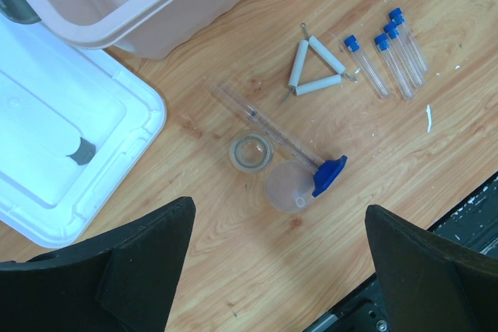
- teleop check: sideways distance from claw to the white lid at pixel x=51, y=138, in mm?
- Left by 264 millimeters
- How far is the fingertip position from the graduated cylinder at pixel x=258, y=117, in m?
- Roughly 0.220 meters
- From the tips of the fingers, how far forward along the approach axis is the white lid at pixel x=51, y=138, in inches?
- Roughly 6.2 inches
